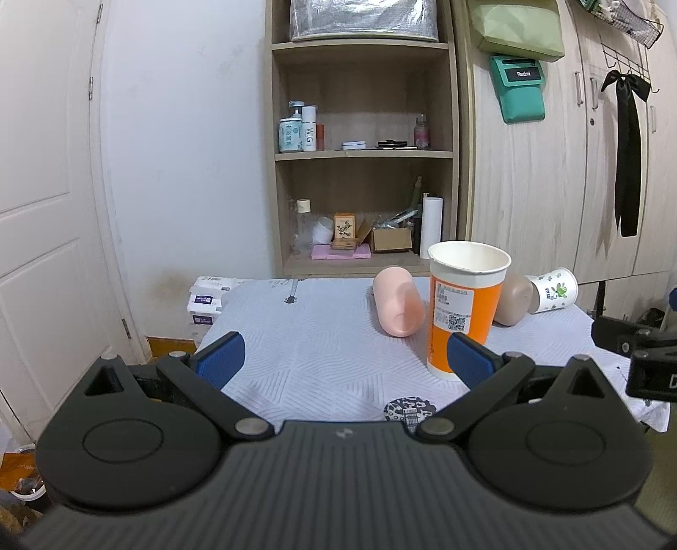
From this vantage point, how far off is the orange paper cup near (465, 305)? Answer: Approximately 26.2 cm
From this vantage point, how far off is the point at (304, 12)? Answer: Approximately 60.0 cm
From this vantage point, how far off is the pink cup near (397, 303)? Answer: Approximately 37.3 cm
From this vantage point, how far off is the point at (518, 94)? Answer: Approximately 58.9 cm
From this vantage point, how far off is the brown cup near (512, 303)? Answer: Approximately 37.1 cm
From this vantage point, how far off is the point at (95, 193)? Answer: Approximately 97.4 cm
